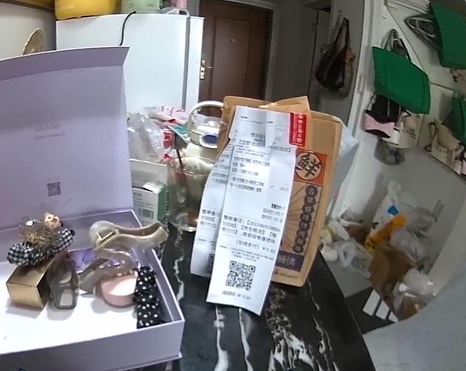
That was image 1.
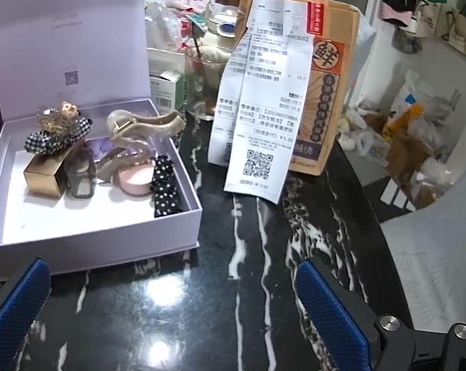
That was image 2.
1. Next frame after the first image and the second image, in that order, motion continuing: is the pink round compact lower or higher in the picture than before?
higher
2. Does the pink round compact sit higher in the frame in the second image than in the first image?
yes
